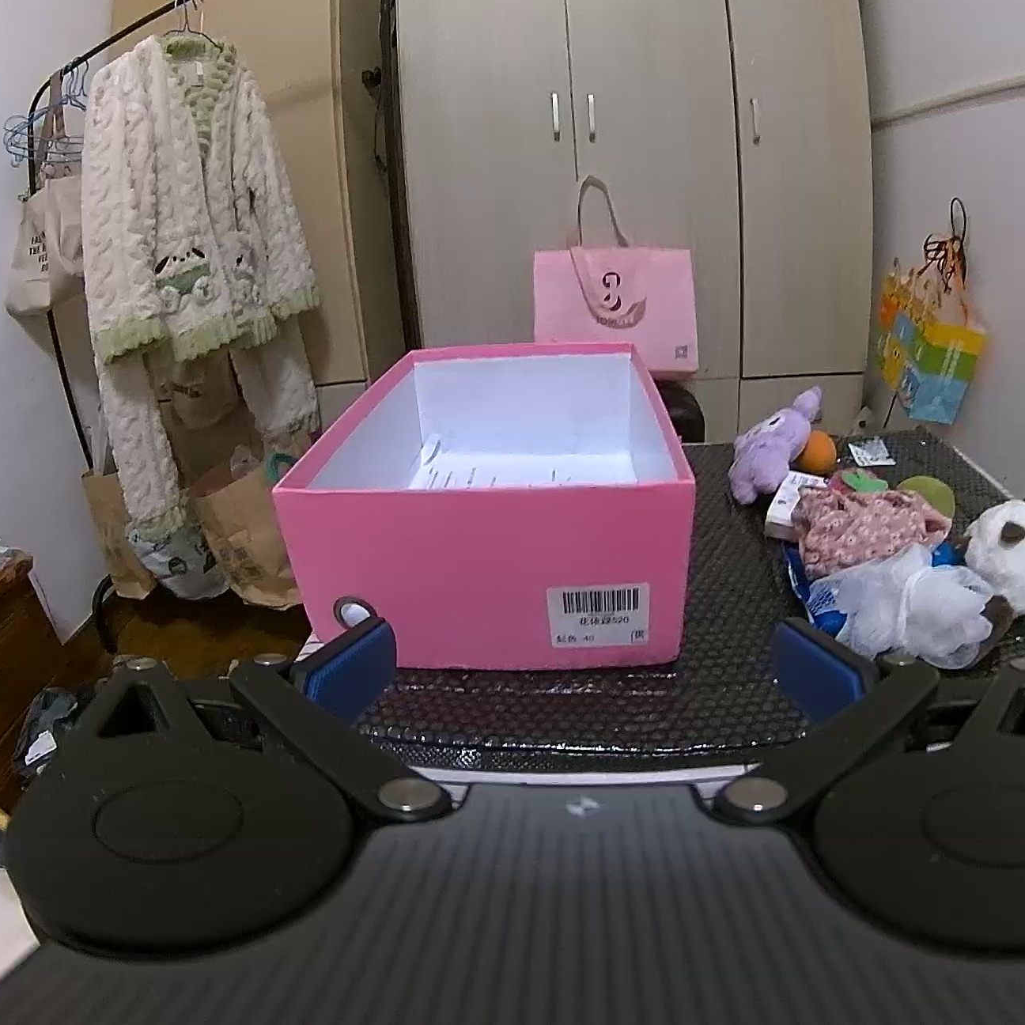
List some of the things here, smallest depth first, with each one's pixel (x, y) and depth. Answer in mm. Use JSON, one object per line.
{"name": "pink cardboard box", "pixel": [512, 507], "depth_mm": 265}
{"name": "pink fabric scrunchie", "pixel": [837, 531], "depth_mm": 337}
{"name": "small white box", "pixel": [779, 525], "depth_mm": 410}
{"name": "purple plush toy", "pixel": [764, 455], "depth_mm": 463}
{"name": "orange ball", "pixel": [819, 457], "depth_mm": 490}
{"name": "white fluffy cardigan", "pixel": [194, 243], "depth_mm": 818}
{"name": "yellow blue gift bag", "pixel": [929, 339], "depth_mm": 879}
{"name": "brown paper bag", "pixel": [238, 521], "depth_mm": 1059}
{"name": "brown paper bag", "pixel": [104, 493], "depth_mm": 1089}
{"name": "pink tote bag", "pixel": [644, 296], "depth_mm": 1103}

